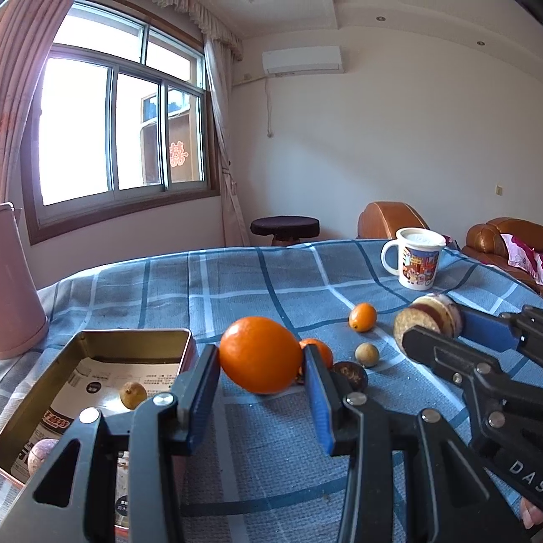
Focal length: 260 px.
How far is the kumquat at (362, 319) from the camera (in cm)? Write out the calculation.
True size: about 3.9 cm
Endpoints: (362, 302), (362, 333)
Apparent size = 333 - 302 = 31 px
Depth = focal length * true size / apparent size = 260 * 3.9 / 31 = 32.7 cm
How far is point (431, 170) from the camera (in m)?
1.909
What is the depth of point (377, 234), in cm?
139.9
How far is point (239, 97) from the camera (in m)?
2.158
